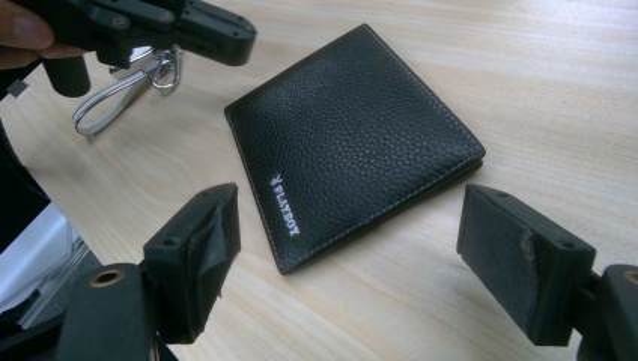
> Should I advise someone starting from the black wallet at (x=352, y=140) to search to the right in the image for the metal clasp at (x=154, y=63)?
No.
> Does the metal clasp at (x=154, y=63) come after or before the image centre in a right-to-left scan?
After.
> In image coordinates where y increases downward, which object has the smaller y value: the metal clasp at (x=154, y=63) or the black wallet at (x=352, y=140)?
The metal clasp.
